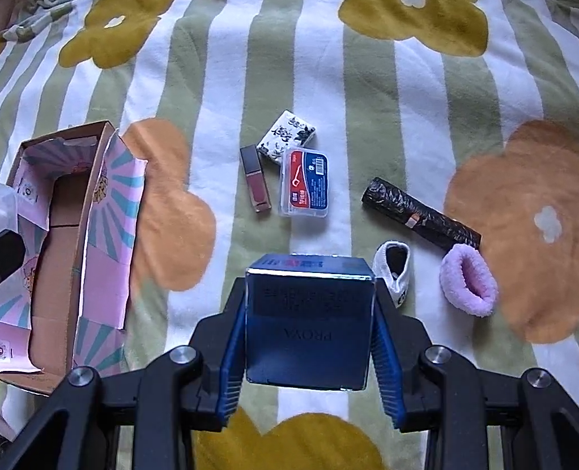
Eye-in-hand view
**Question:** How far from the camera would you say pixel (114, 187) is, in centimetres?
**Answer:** 36.8

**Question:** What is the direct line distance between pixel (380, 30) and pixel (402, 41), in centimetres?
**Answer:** 3.7

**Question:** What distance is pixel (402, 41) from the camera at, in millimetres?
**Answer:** 398

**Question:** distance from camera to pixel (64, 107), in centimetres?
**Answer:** 47.1

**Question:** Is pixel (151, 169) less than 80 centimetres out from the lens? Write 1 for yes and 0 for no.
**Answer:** 1

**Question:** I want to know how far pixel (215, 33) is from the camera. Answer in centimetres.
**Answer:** 44.9

